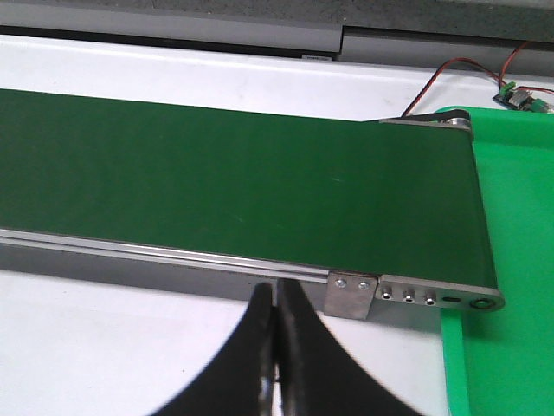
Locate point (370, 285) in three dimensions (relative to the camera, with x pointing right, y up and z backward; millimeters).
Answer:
(65, -59, -289)

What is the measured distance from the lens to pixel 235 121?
0.375 metres

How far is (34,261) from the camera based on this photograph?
1.165ft

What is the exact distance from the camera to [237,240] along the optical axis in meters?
0.301

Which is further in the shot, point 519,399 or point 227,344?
point 519,399

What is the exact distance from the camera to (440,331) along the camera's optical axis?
1.079 feet

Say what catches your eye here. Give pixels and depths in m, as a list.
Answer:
- green tray (511,260): 0.361 m

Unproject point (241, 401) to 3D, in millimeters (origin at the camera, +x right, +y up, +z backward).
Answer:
(-5, -30, -63)

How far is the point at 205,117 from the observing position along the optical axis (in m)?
0.379

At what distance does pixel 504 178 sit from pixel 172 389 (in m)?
0.351

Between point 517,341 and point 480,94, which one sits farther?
point 480,94

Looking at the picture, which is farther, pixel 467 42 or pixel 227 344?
pixel 467 42

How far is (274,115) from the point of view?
0.379 m

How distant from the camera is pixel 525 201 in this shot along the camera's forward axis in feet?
1.308

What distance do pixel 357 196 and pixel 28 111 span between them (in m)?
0.298

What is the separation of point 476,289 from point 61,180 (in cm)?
31.0

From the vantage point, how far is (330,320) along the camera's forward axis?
336 millimetres

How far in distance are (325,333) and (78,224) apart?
272 millimetres
